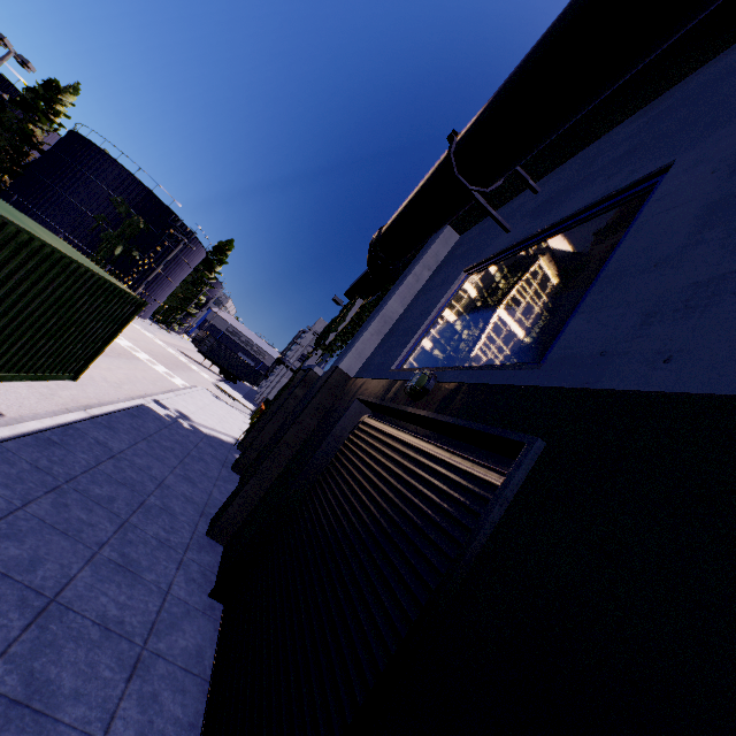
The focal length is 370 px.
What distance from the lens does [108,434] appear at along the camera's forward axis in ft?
31.8

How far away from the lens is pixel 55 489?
6.33m

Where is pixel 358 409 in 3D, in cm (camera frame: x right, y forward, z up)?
(-19, 731, -83)

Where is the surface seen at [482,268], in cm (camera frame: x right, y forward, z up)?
(213, 684, 185)

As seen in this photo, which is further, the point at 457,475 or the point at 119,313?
the point at 119,313

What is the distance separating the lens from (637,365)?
7.68 feet

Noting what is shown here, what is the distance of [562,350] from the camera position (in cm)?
307

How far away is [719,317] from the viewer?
2.10 metres

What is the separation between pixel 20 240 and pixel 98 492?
4.77 m

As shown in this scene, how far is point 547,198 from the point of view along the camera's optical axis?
611 centimetres

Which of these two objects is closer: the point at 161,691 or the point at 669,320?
the point at 669,320

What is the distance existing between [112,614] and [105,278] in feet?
17.8

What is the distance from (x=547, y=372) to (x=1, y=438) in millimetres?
8782

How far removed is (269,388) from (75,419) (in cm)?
4295

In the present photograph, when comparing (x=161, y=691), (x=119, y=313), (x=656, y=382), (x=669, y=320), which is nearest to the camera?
(x=656, y=382)

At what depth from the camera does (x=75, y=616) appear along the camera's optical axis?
4.48 m

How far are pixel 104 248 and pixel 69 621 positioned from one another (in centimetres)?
4571

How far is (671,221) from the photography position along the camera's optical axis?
3.04 metres

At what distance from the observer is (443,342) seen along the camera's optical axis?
19.7 ft

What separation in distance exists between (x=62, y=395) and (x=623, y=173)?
45.3 feet

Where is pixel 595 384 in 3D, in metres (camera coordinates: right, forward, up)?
(1.56, 2.53, -0.11)

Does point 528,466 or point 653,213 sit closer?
point 528,466

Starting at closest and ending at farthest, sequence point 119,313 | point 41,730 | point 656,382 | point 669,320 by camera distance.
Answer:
1. point 656,382
2. point 669,320
3. point 41,730
4. point 119,313
